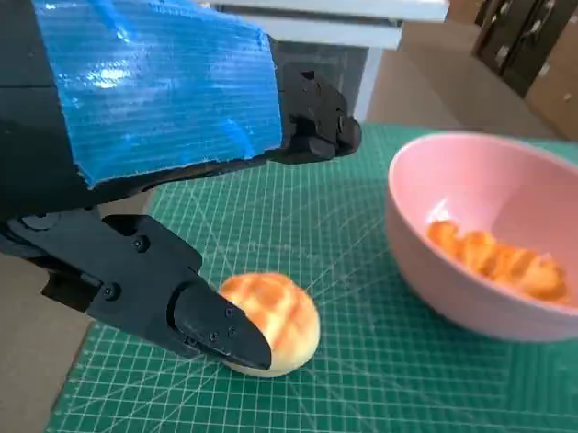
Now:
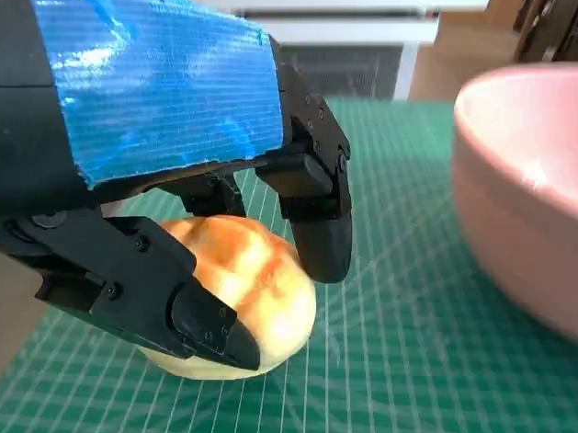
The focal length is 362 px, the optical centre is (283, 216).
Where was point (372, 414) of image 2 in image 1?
[327, 363]
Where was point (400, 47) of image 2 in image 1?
[366, 50]
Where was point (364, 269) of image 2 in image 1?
[326, 269]
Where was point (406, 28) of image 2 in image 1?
[374, 33]
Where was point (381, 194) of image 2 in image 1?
[340, 211]
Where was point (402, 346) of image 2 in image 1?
[348, 324]
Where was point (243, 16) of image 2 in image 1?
[222, 10]
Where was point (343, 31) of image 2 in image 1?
[315, 32]
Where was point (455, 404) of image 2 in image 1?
[376, 356]
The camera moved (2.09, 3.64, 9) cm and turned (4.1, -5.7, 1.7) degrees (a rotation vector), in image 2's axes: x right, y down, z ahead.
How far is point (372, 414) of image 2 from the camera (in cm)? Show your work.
Match in image 1: (327, 363)
Lens distortion: small
With the camera's turn undone = (327, 363) rotated by (-4.1, 5.7, -1.7) degrees = (371, 395)
Parallax in y = 395 − 414 = -19 px
Pixels from centre = 395 − 216 = 179 px
Depth = (focal length × move down − pixels from centre × move ahead) / parallax = (362 × 3.64 − 179 × 9) / (-19) = (1317.68 − 1611) / (-19) = -293.32 / (-19) = 15.4 cm
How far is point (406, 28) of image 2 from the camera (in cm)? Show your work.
Match in image 1: (374, 33)
Lens distortion: small
With the camera's turn undone = (374, 33) rotated by (-4.1, 5.7, -1.7) degrees = (404, 57)
Parallax in y = 57 − 28 = 29 px
Pixels from centre = 57 − 216 = -159 px
Depth = (focal length × move down − pixels from centre × move ahead) / parallax = (362 × 3.64 − (-159) × 9) / 29 = (1317.68 − (-1431)) / 29 = 2748.68 / 29 = 94.8 cm
